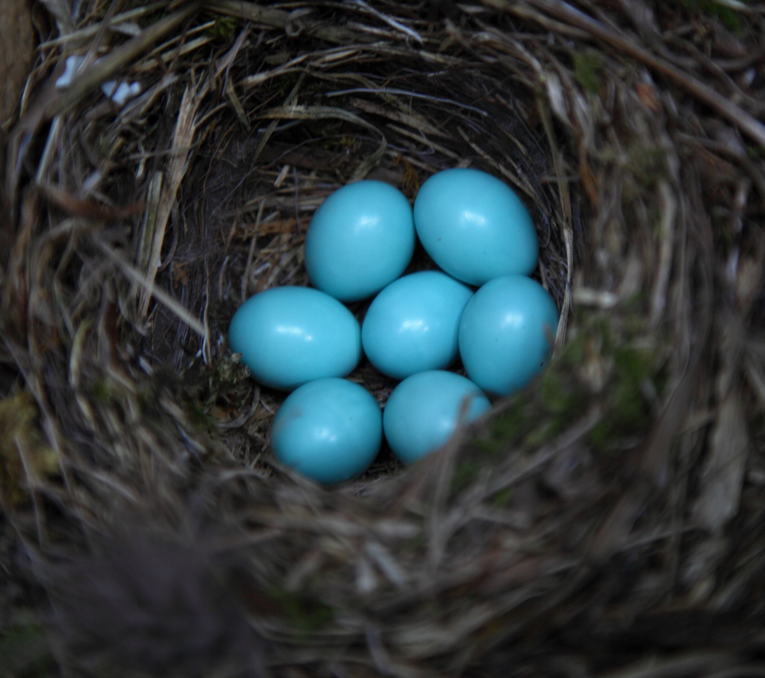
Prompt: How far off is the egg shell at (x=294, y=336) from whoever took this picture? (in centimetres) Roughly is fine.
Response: 13 centimetres

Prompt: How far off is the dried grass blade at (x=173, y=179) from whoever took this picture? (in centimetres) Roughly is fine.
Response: 12 centimetres

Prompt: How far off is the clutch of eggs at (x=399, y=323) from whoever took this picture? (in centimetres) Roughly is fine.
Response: 13 centimetres

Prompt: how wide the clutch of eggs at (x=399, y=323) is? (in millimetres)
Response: 49 millimetres

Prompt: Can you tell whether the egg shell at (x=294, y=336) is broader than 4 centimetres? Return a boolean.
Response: false

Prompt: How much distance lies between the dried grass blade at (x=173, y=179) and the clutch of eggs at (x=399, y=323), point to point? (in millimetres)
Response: 38 millimetres

